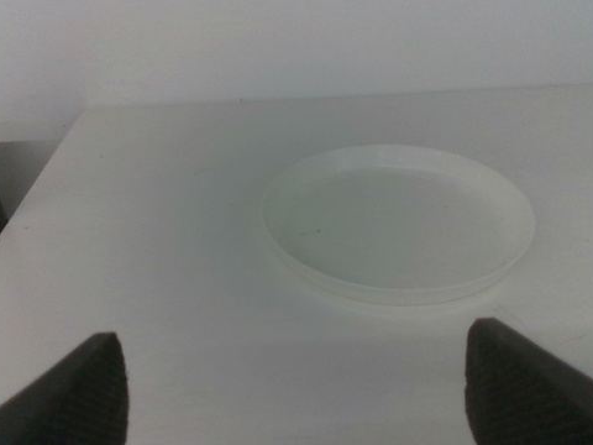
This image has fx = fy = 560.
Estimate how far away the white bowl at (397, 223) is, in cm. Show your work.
Actual size ≈ 18.4 cm
Edges: (264, 224), (535, 224)
Size in the image = 535 - 264 = 271 px
Depth = focal length * actual size / size in the image = 560 * 18.4 / 271 = 38.0 cm
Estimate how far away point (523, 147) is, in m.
0.505
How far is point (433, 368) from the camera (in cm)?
29.3
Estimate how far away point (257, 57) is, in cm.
60.2
